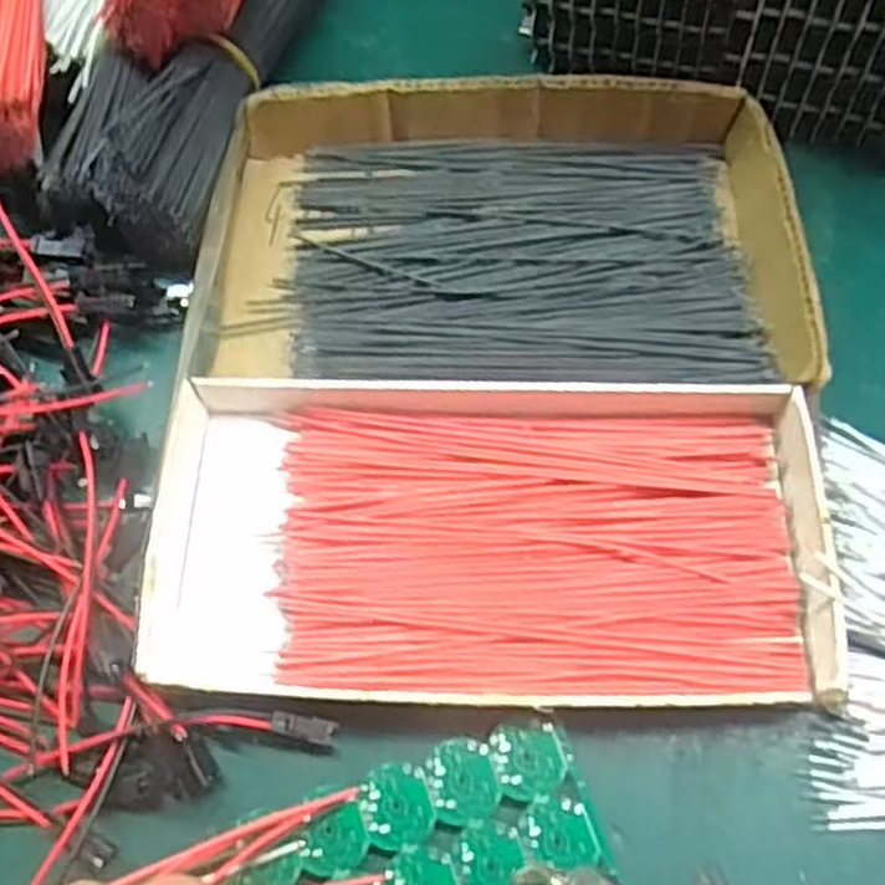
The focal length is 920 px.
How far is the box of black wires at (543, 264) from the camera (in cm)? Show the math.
Endpoints: (192, 287), (819, 287)
Real span ≈ 20.8 cm
Span in the image = 819 − 192 = 627 px
Depth = focal length × real span ÷ span in the image = 920 × 20.8 ÷ 627 = 30.5 cm
